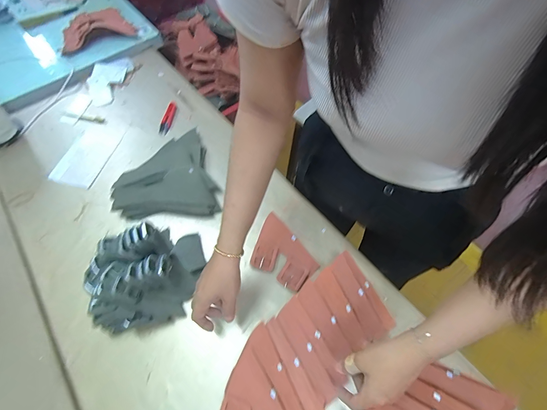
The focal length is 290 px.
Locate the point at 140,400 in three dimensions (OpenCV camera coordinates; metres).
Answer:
(-0.210, 0.310, 0.462)

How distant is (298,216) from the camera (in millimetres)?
597

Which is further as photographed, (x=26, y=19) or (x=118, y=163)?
(x=26, y=19)

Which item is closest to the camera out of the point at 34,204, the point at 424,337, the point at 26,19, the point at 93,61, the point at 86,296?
the point at 424,337

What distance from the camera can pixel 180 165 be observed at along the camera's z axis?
2.091 ft

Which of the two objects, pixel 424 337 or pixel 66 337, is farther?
pixel 66 337

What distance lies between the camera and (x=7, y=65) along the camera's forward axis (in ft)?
2.780

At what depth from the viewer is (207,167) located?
0.678 meters

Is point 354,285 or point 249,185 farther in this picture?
point 354,285

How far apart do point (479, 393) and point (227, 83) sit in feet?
3.284

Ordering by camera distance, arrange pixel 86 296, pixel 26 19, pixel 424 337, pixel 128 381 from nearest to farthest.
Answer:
pixel 424 337
pixel 128 381
pixel 86 296
pixel 26 19

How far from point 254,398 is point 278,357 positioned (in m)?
0.065

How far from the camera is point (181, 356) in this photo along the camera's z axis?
49.3 centimetres

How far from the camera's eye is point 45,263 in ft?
1.922

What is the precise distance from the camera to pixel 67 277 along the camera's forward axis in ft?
1.855

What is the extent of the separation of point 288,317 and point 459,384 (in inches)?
10.56

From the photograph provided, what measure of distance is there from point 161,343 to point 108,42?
2.863 ft

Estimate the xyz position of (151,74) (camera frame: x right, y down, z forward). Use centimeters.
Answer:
(-35.2, -37.7, 84.3)

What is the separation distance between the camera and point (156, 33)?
2.999ft

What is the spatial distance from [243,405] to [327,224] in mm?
334

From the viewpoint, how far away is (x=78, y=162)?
0.695 meters

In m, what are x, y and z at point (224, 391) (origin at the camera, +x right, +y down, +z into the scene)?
(-0.078, 0.297, 0.465)

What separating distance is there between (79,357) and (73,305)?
9.0 centimetres
